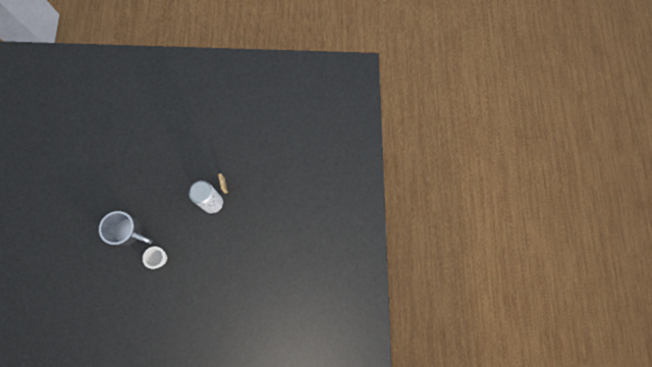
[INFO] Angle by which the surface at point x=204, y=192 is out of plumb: 89°
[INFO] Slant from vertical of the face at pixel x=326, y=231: 90°
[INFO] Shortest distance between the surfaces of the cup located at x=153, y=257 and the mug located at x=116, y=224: 10 mm
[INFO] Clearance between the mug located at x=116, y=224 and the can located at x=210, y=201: 137 mm
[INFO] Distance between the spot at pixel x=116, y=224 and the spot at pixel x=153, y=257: 125 mm
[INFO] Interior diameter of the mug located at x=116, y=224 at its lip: 69 mm
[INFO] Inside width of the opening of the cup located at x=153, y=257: 41 mm
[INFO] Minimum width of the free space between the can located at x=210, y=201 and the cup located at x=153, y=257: 134 mm
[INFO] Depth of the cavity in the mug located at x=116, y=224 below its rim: 65 mm
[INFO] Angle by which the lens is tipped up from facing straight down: 14°
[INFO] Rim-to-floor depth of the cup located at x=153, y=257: 33 mm
